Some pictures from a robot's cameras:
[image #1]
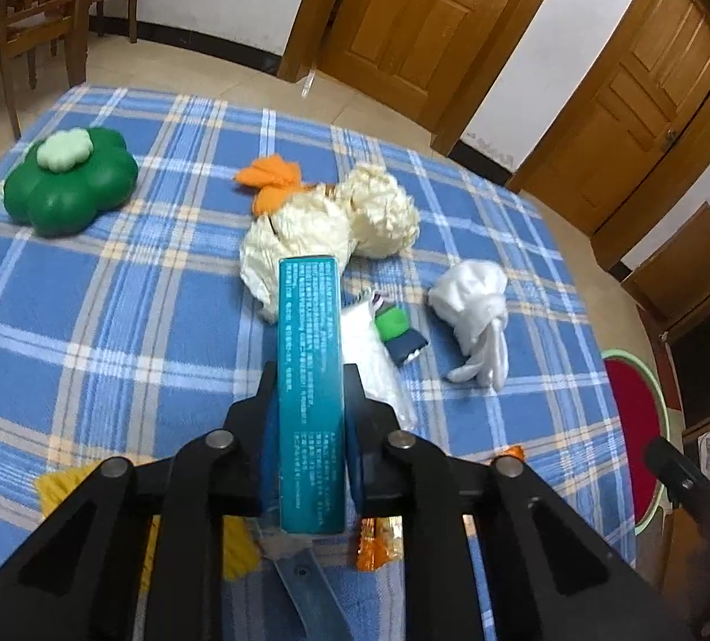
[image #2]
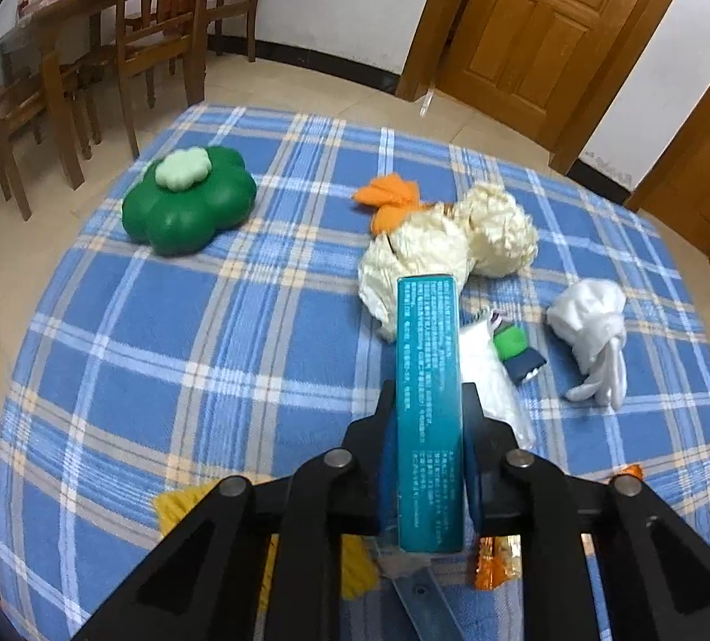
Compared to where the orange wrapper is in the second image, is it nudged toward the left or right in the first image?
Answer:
left
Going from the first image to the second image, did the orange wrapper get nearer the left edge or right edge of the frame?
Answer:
right edge
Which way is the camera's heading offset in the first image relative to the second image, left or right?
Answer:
right
